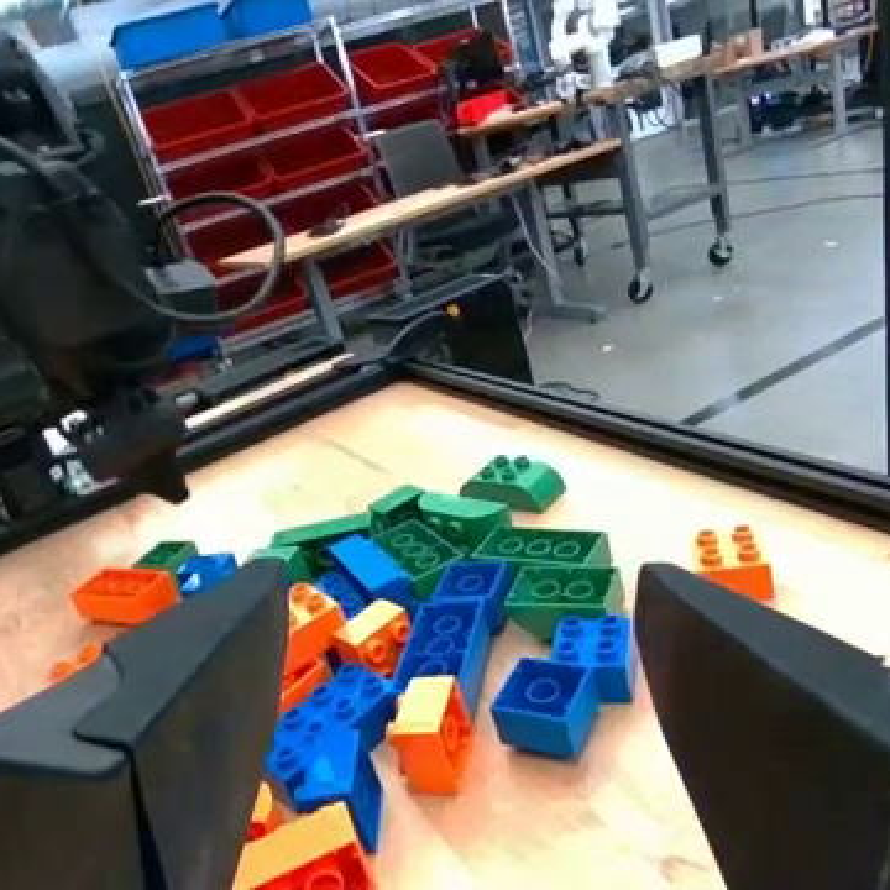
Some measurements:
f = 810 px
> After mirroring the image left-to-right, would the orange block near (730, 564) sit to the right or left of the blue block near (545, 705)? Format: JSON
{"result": "left"}
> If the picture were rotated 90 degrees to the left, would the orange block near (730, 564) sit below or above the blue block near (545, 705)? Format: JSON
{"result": "above"}
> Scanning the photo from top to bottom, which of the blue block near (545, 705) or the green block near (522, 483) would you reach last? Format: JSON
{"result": "the blue block"}
